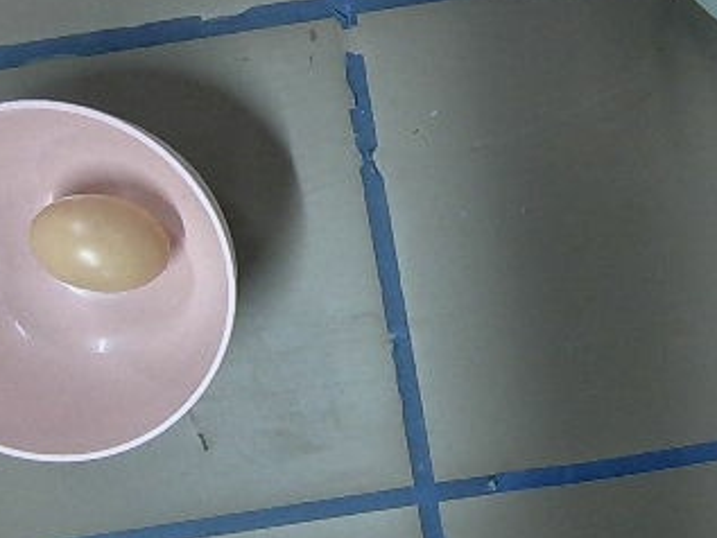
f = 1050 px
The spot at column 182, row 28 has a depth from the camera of 474 millimetres.
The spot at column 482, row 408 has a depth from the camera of 503 millimetres.
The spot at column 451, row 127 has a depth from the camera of 472 millimetres.
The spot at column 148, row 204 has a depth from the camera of 485 millimetres.
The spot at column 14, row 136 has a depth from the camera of 466 millimetres.
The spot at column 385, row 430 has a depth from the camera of 511 millimetres.
